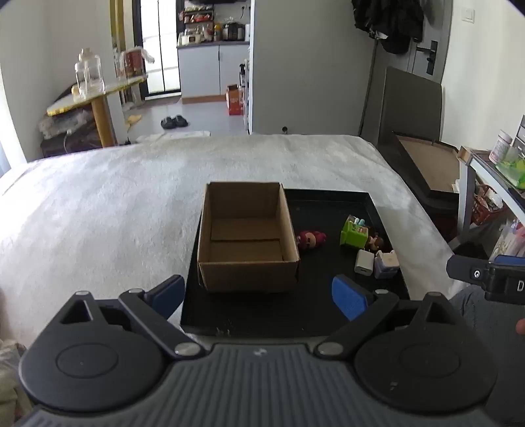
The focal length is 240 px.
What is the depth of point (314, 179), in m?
0.696
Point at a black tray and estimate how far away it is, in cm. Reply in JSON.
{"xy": [303, 312], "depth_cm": 39.3}
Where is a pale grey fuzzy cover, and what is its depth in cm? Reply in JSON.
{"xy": [106, 221], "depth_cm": 54.2}
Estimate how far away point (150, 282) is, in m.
0.426
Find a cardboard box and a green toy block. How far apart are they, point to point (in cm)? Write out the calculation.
Cardboard box: pixel (246, 237), depth ≈ 50.1 cm
Green toy block: pixel (354, 235), depth ≈ 46.7 cm
Offset across the image ≈ 21.8 cm
Depth offset = 50.1 - 46.7 = 3.4 cm
Straight-line distance = √(offset across the image² + depth offset²) = √(21.8² + 3.4²) = 22.1 cm
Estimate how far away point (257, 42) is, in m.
1.353
